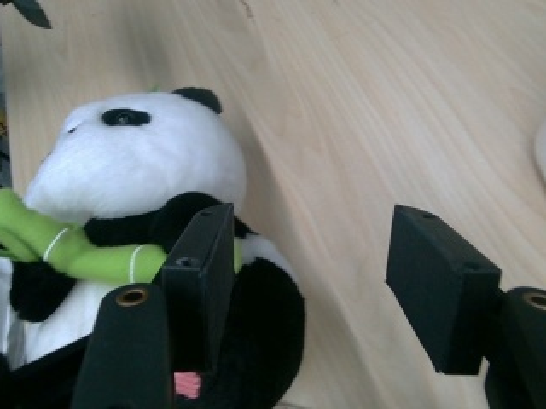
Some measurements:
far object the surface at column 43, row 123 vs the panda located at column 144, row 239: The surface at column 43, row 123
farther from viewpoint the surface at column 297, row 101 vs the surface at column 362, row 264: The surface at column 297, row 101
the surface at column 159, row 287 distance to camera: 7.1 cm
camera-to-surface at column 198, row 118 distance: 22.0 cm
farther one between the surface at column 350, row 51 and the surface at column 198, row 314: The surface at column 350, row 51
